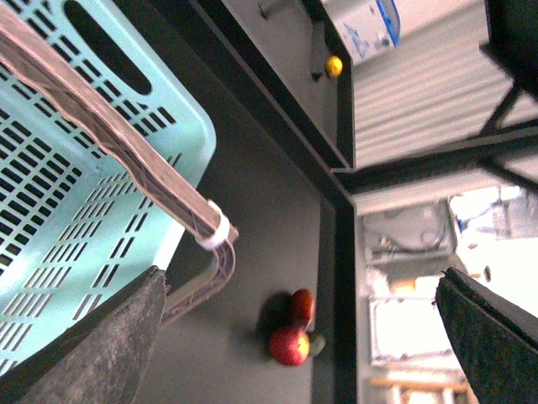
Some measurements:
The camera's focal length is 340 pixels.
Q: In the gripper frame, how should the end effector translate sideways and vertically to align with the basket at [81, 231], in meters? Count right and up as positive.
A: -0.217, -0.141
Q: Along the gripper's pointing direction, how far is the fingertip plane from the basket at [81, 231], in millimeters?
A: 230
